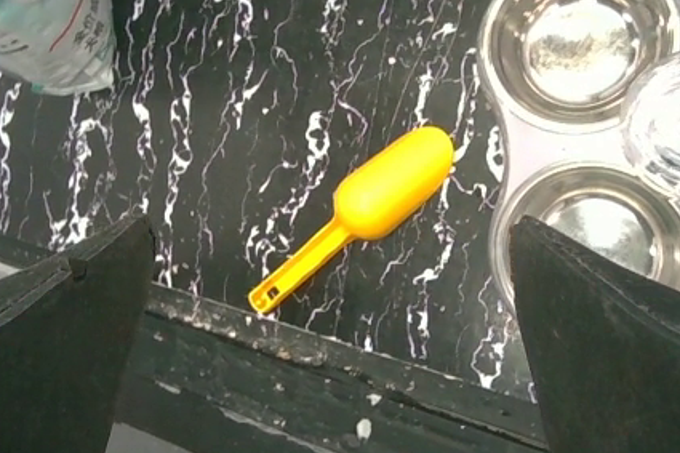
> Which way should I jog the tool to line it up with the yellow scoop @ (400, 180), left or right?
Pretty sure it's right.
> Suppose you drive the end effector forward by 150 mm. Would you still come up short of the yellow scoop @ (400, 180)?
Yes
